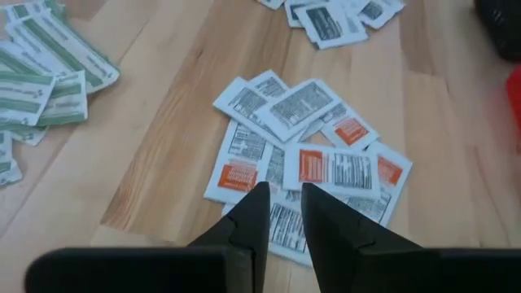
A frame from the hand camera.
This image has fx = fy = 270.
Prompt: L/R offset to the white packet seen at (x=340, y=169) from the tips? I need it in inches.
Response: right: 1.6 in

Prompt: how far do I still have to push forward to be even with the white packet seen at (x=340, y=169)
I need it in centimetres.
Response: 5.8 cm

